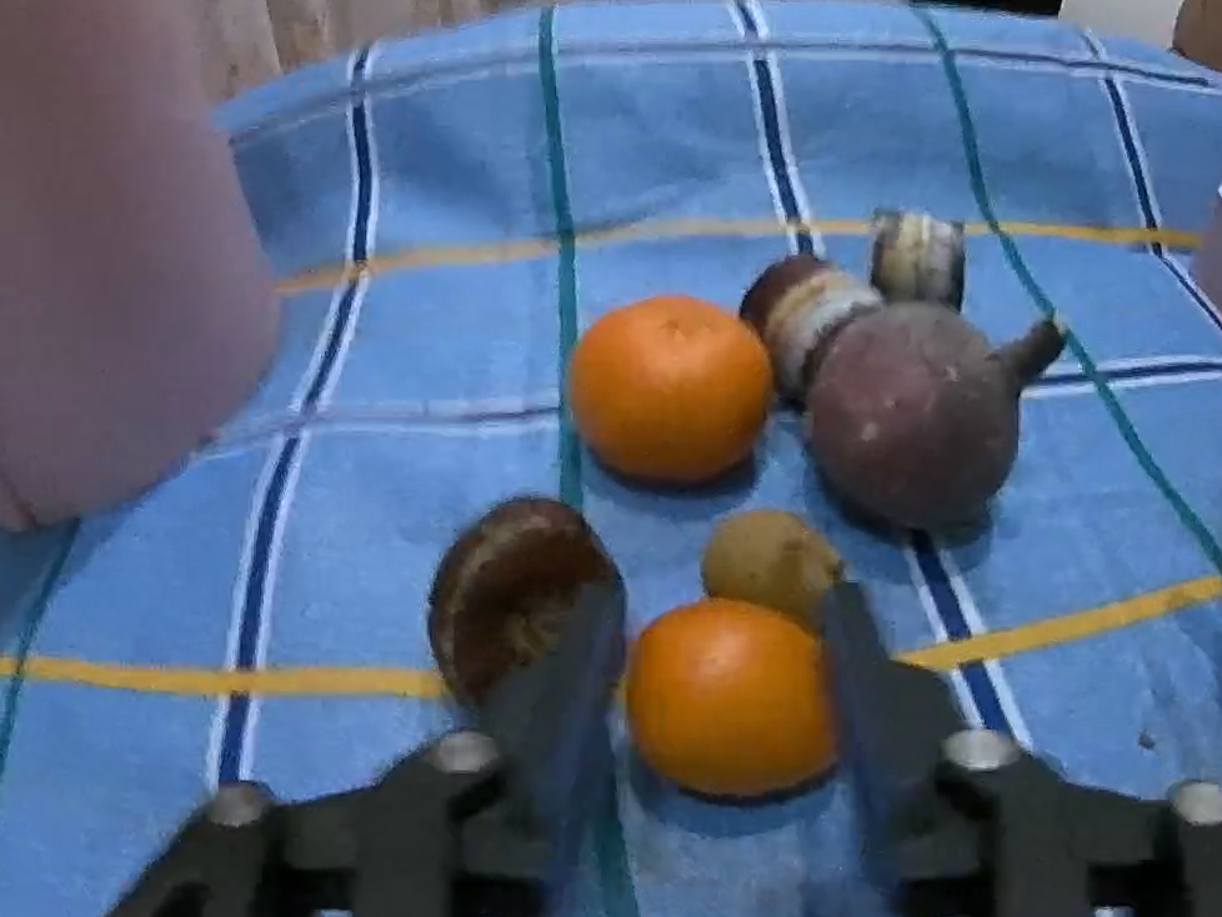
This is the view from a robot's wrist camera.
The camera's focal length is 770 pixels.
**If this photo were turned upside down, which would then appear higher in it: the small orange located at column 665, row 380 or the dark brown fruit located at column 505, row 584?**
the dark brown fruit

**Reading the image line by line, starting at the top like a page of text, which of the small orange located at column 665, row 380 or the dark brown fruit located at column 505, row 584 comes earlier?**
the small orange

